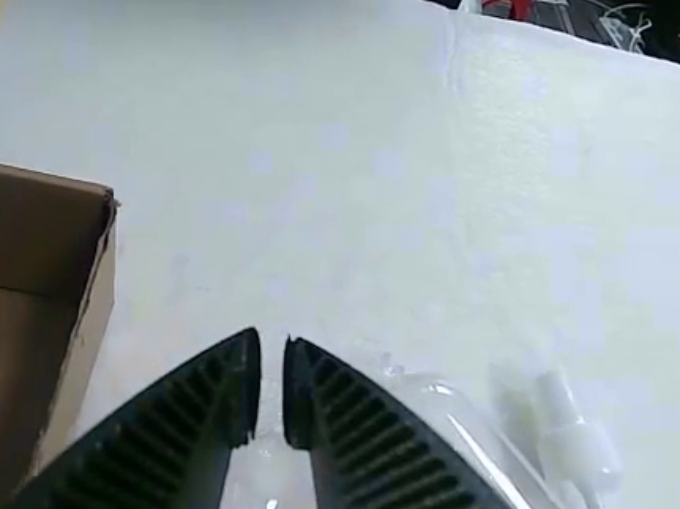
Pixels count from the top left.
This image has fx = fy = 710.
Question: How far is the surface at x=489, y=207 from me, looking through this camera? Use cm.
Answer: It's roughly 33.6cm from the lens.

Question: Can you estimate how far the surface at x=570, y=229 is from the surface at x=223, y=375? Use cm.
Answer: They're about 25.2cm apart.

Question: What depth does the camera see the surface at x=570, y=229 at? Use cm.
Answer: Its depth is about 33.9cm.

Question: Measure how far the surface at x=103, y=106 and the surface at x=179, y=306 are from each other. Use cm.
Answer: Just about 12.1cm.

Question: So how far away from us is the surface at x=172, y=490 in this picture? Use cm.
Answer: The surface at x=172, y=490 sits about 9.7cm away.

